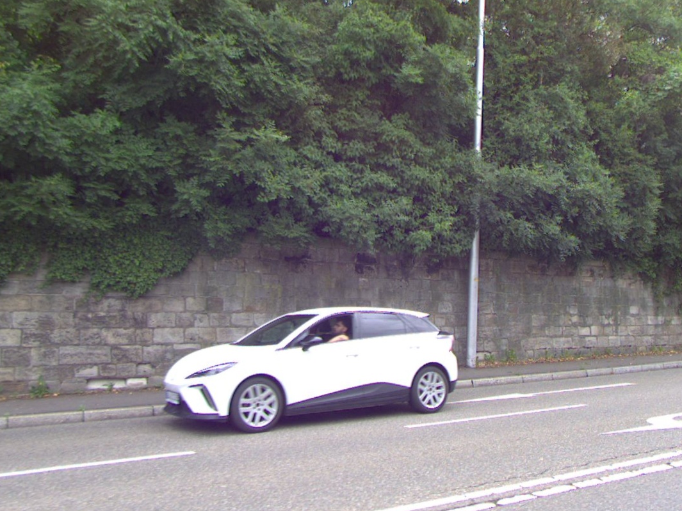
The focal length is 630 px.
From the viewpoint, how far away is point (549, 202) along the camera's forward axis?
14369mm

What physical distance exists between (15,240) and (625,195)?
14485 mm

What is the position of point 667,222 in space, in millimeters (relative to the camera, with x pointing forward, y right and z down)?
(18036, 9361, -890)

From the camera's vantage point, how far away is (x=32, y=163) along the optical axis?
962 cm

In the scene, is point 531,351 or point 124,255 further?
point 531,351

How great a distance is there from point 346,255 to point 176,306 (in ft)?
12.0

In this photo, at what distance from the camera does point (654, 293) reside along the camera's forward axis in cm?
1862

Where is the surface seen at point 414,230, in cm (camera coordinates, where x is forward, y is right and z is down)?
(1264, 148, -47)

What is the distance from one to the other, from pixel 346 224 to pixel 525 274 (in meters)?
6.26

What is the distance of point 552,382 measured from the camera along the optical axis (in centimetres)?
1106

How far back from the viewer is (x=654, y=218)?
1786 cm

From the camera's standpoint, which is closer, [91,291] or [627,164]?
[91,291]

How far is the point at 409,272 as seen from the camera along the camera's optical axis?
45.0 ft

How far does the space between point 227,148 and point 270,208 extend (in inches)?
58.2

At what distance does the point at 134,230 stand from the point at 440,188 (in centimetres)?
633

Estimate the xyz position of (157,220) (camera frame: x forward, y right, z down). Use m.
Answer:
(10.83, -3.14, -0.56)

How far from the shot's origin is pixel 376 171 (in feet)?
39.7

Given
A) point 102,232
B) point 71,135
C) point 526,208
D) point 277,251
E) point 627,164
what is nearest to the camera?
point 71,135

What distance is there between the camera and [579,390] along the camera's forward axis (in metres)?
10.0

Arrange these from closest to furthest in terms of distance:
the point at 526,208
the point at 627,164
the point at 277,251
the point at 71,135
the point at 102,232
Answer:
the point at 71,135, the point at 102,232, the point at 277,251, the point at 526,208, the point at 627,164

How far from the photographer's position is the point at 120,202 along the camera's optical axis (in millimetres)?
10214

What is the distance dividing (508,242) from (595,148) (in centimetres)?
404

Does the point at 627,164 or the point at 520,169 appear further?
the point at 627,164
